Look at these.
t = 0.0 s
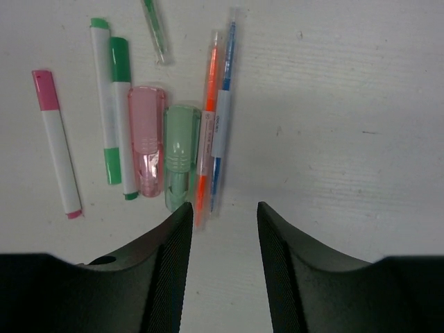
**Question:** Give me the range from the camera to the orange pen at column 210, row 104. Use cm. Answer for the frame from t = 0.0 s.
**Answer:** 19.4

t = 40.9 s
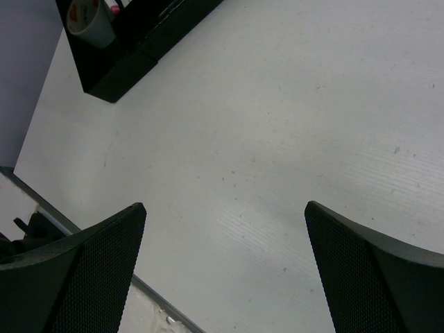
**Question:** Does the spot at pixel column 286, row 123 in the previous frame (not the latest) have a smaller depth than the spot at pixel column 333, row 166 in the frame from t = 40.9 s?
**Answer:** yes

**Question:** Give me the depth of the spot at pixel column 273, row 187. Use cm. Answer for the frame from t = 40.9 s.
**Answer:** 30.2

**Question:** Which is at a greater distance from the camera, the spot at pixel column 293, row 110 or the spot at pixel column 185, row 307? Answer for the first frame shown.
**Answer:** spot at pixel column 185, row 307

